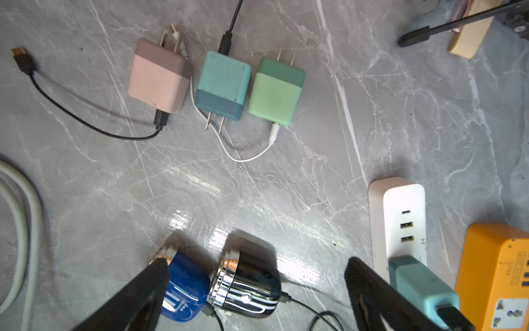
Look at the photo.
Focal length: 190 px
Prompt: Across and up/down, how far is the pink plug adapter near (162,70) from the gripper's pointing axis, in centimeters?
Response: In the gripper's frame, pointing the fingers straight at the pink plug adapter near (162,70) calls for a shift of 7.9 centimeters to the left and 8.2 centimeters up.

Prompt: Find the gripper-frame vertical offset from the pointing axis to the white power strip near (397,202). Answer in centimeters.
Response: For the arm to point straight at the white power strip near (397,202), its up/down shift in the gripper's own frame is 2.4 centimeters down.

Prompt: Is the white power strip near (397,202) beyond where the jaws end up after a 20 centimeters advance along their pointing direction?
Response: no

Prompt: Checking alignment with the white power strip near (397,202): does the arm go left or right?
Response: Right for the white power strip near (397,202).

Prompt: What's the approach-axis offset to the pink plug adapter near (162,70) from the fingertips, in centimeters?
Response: 10.7 centimeters ahead.

